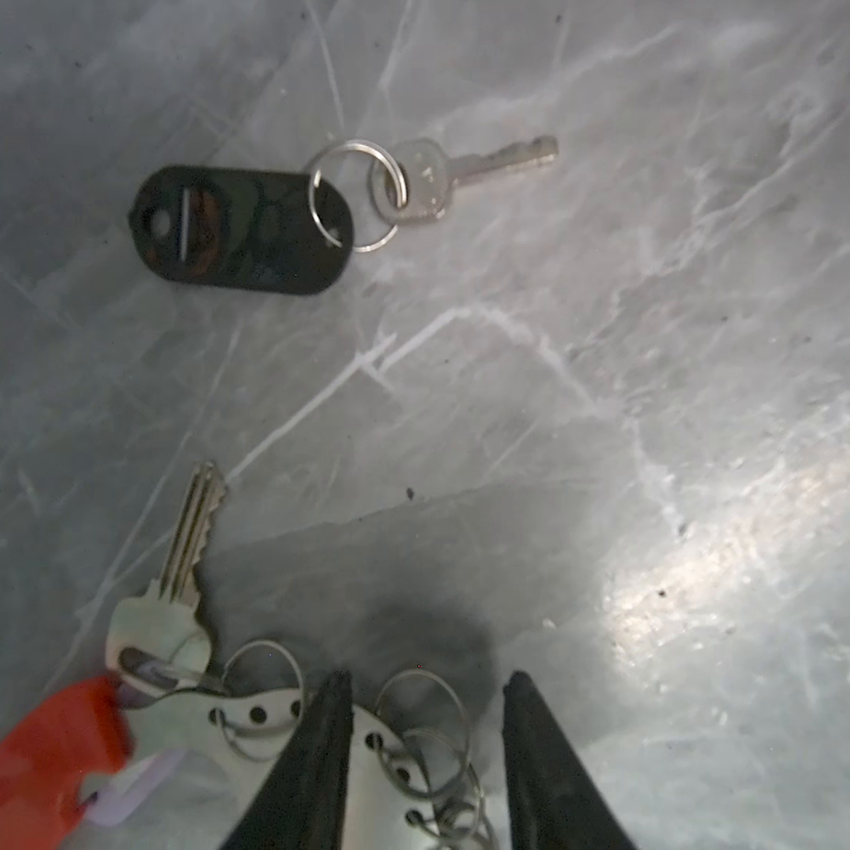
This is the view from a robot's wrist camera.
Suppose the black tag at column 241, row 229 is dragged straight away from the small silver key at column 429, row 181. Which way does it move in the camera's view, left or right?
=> left
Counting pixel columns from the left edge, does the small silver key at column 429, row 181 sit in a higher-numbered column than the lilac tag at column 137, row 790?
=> yes
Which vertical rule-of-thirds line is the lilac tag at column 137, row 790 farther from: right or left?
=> right
